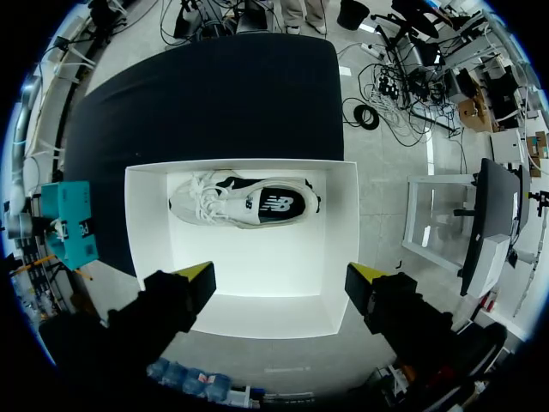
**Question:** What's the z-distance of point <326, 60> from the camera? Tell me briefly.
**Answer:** I'd say 0.344 m.

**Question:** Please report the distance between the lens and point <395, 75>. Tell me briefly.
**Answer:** The depth is 1.037 m.

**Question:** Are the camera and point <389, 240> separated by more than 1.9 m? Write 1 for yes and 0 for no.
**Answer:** 0

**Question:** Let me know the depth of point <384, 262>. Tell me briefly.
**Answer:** Looks like 1.193 m.

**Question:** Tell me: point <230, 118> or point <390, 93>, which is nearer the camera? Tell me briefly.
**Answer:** Should be point <230, 118>.

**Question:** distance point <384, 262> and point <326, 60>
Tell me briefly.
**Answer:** Just about 1.389 m.

